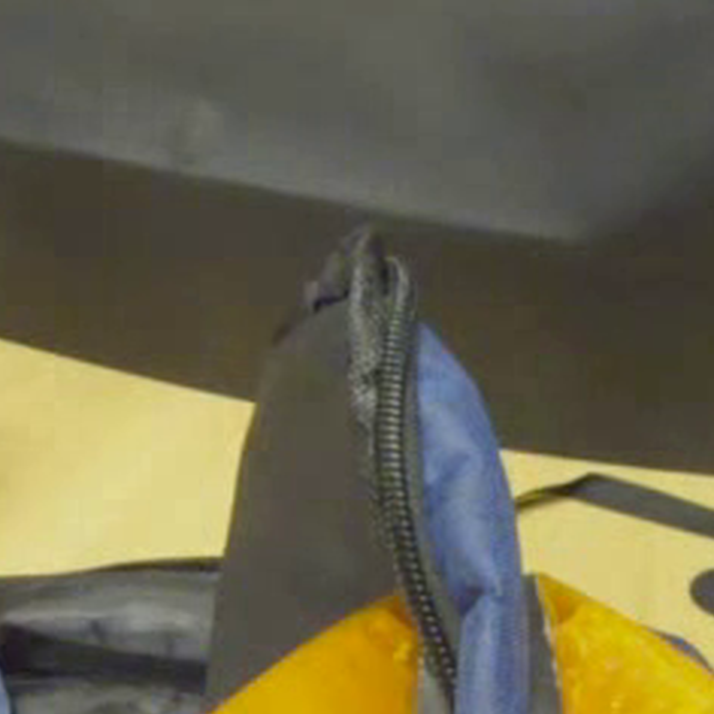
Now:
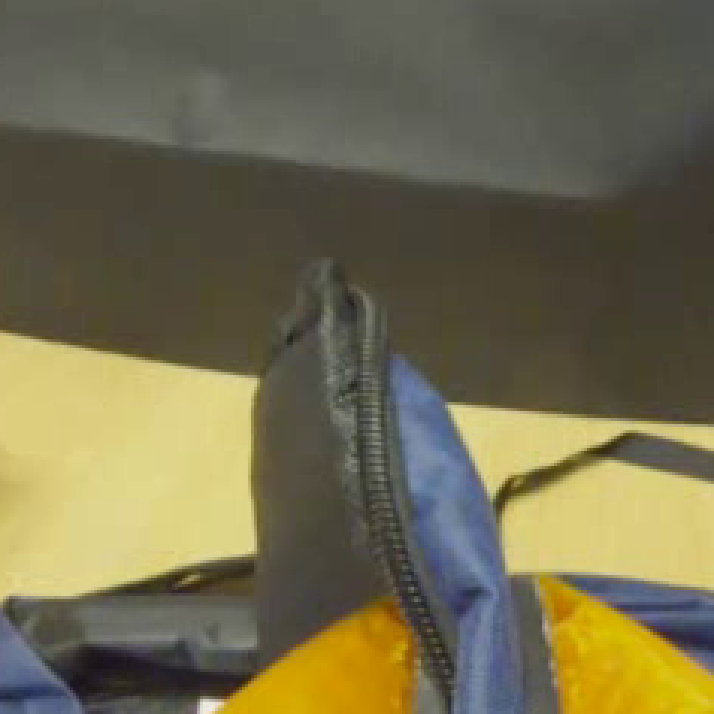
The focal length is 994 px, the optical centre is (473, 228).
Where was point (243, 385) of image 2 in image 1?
[219, 399]
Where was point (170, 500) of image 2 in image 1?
[135, 502]
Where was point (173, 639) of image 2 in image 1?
[87, 619]
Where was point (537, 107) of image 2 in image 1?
[512, 148]
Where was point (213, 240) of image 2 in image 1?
[201, 263]
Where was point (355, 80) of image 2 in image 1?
[341, 114]
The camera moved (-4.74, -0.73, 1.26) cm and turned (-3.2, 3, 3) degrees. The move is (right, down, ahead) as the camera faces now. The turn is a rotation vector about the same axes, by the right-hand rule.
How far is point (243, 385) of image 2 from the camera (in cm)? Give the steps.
Match in image 1: (219, 399)
Lens distortion: too large to triangulate
Depth ≈ 65.3 cm
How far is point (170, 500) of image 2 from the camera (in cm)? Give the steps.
Match in image 1: (135, 502)
Lens distortion: too large to triangulate
Depth ≈ 51.0 cm
